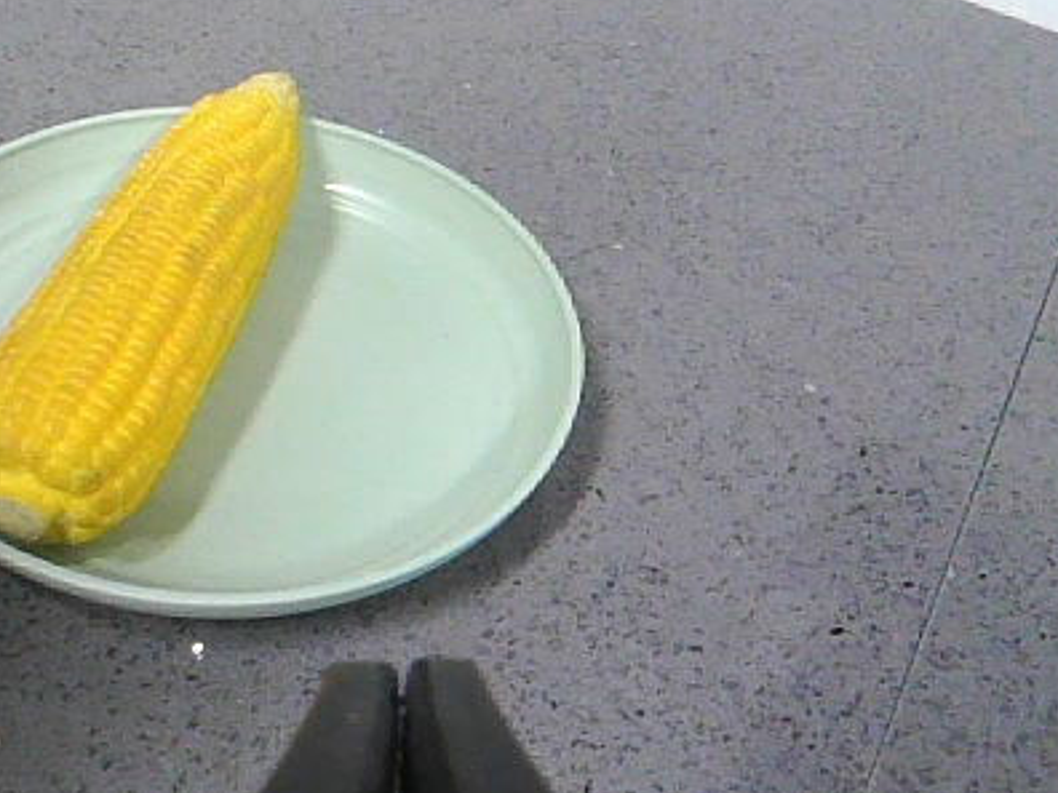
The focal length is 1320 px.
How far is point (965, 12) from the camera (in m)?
0.577
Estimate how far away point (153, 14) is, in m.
0.504
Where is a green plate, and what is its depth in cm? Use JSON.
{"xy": [391, 401], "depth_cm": 36.9}
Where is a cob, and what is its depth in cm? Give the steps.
Position in the image: (70, 417)
Edge pixels: (71, 249), (221, 361)
Span in the image = sqrt((221 - 71)^2 + (361 - 249)^2) = 187 px
Actual span: about 4.7 cm
Distance = focal length * actual span / span in the image = 1320 * 4.7 / 187 = 33.2 cm
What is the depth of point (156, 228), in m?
0.344
